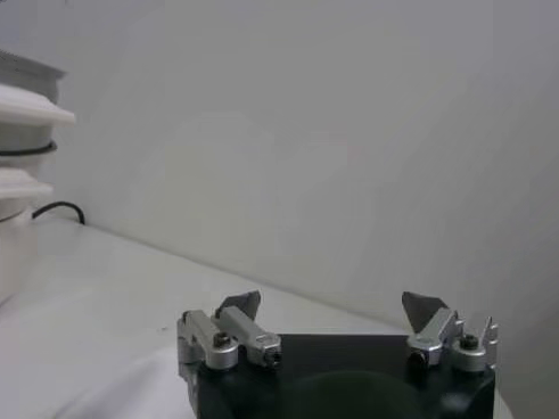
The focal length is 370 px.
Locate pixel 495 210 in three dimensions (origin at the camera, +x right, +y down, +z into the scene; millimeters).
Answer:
(285, 1, 464)

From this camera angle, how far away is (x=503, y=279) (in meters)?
0.47

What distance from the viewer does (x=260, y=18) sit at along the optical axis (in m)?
0.52

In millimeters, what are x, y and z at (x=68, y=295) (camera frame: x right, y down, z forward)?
(-220, 90, 411)

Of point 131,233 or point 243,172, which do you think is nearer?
point 243,172

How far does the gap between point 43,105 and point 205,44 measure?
31.2 centimetres

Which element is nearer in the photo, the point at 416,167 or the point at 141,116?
the point at 416,167

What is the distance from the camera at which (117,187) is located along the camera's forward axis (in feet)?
1.98

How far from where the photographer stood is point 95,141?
605 millimetres

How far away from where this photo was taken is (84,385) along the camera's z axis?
29.6cm

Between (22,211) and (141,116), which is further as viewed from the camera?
(141,116)

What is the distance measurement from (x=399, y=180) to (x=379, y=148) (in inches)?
1.99

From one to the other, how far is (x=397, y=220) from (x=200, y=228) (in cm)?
29.1

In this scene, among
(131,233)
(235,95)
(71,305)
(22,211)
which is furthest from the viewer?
(131,233)

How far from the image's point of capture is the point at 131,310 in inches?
16.18

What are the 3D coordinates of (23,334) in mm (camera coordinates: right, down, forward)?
(-217, 106, 337)

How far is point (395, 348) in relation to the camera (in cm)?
15.2

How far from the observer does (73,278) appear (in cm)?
44.7

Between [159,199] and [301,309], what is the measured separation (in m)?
0.27

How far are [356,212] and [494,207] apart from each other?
181mm

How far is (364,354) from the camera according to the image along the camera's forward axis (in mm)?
148

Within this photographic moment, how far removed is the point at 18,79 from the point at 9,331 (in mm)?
206

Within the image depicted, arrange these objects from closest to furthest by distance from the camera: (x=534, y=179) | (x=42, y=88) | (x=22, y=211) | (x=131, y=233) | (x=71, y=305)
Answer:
(x=42, y=88), (x=22, y=211), (x=71, y=305), (x=534, y=179), (x=131, y=233)
